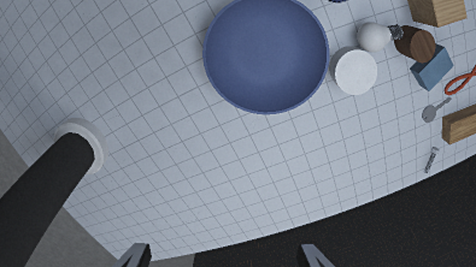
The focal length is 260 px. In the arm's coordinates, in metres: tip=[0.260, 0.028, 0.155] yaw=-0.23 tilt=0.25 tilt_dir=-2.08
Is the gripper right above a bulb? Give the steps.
Bulb: at (377, 35)
Going straight down, the gripper lands at: (239, 75)
Offset right in the image ~ 0.141 m
Offset up in the image ~ 0.063 m
Image right, in the arm's axes = (cos(yaw), sin(yaw)) = (cos(-0.23), sin(-0.23)) = (0.974, -0.228)
Image up, in the arm's axes = (-sin(yaw), cos(yaw)) = (0.228, 0.974)
Move = offset right * image right + offset up * image up = 0.141 * (0.974, -0.228) + 0.063 * (0.228, 0.974) = (0.152, 0.029) m
Target = tip + move = (0.260, 0.028) + (0.152, 0.029) = (0.412, 0.057) m
Distance to move = sqrt(0.152**2 + 0.029**2) = 0.155 m
Lined up (within 0.02 m)? 0.155 >= 0.02, so no
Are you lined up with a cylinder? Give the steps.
Cylinder: at (416, 43)
Going straight down, the gripper lands at: (239, 75)
Offset right in the image ~ 0.191 m
Offset up in the image ~ 0.064 m
Image right, in the arm's axes = (cos(yaw), sin(yaw)) = (cos(-0.23), sin(-0.23)) = (0.974, -0.228)
Image up, in the arm's axes = (-sin(yaw), cos(yaw)) = (0.228, 0.974)
Move = offset right * image right + offset up * image up = 0.191 * (0.974, -0.228) + 0.064 * (0.228, 0.974) = (0.201, 0.019) m
Target = tip + move = (0.260, 0.028) + (0.201, 0.019) = (0.461, 0.047) m
Distance to move = sqrt(0.201**2 + 0.019**2) = 0.202 m
Lined up (within 0.02 m)? 0.202 >= 0.02, so no
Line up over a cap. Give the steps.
Cap: at (353, 70)
Going straight down, the gripper lands at: (239, 75)
Offset right in the image ~ 0.124 m
Offset up in the image ~ 0.020 m
Image right, in the arm's axes = (cos(yaw), sin(yaw)) = (cos(-0.23), sin(-0.23)) = (0.974, -0.228)
Image up, in the arm's axes = (-sin(yaw), cos(yaw)) = (0.228, 0.974)
Move = offset right * image right + offset up * image up = 0.124 * (0.974, -0.228) + 0.020 * (0.228, 0.974) = (0.125, -0.009) m
Target = tip + move = (0.260, 0.028) + (0.125, -0.009) = (0.385, 0.019) m
Distance to move = sqrt(0.125**2 + (-0.009)**2) = 0.125 m
Lined up before moving (within 0.02 m)? 0.125 >= 0.02, so no
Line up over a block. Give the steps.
Block: at (436, 5)
Going straight down, the gripper lands at: (239, 75)
Offset right in the image ~ 0.200 m
Offset up in the image ~ 0.111 m
Image right, in the arm's axes = (cos(yaw), sin(yaw)) = (cos(-0.23), sin(-0.23)) = (0.974, -0.228)
Image up, in the arm's axes = (-sin(yaw), cos(yaw)) = (0.228, 0.974)
Move = offset right * image right + offset up * image up = 0.200 * (0.974, -0.228) + 0.111 * (0.228, 0.974) = (0.220, 0.063) m
Target = tip + move = (0.260, 0.028) + (0.220, 0.063) = (0.480, 0.091) m
Distance to move = sqrt(0.220**2 + 0.063**2) = 0.229 m
Lined up before moving (within 0.02 m)? 0.229 >= 0.02, so no
